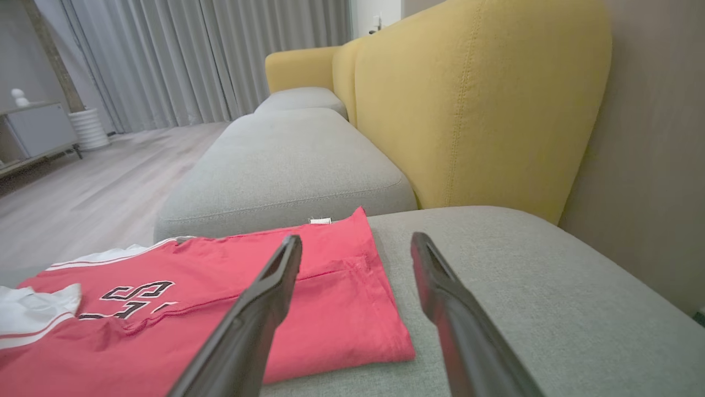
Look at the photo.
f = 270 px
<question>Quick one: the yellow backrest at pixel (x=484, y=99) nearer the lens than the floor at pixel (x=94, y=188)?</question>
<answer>yes</answer>
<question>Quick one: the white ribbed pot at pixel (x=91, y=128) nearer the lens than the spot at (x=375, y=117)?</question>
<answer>no</answer>
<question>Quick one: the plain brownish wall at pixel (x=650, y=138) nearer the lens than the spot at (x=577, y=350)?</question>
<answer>no</answer>
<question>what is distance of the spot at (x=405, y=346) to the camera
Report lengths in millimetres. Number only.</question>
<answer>190</answer>
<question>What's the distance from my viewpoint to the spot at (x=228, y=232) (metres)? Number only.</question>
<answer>0.52</answer>
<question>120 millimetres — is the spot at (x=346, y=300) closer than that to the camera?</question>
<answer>no</answer>
